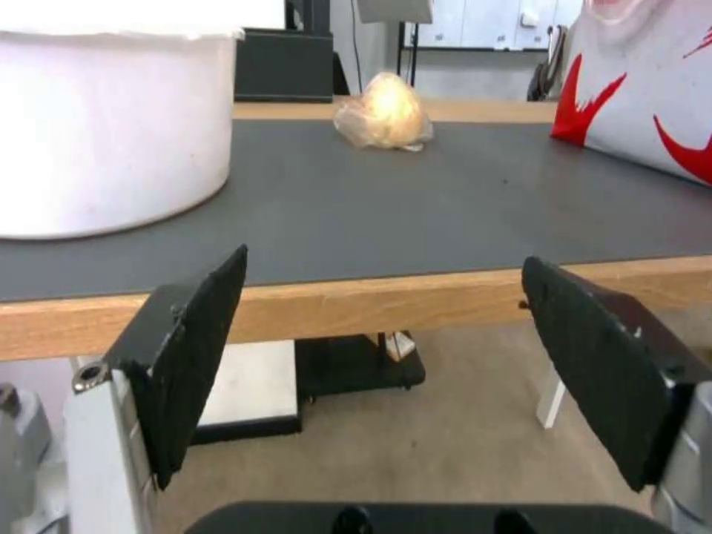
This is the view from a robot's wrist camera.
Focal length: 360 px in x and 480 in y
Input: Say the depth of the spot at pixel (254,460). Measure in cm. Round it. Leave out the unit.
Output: 105
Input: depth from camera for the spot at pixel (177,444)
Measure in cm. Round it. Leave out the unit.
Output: 8
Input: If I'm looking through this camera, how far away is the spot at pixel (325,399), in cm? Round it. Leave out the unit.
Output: 123
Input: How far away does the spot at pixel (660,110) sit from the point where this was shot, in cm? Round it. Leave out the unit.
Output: 37
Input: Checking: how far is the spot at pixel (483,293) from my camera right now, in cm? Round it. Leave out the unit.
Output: 23
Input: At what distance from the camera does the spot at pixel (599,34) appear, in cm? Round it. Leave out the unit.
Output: 41
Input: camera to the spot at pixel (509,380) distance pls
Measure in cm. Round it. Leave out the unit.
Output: 135
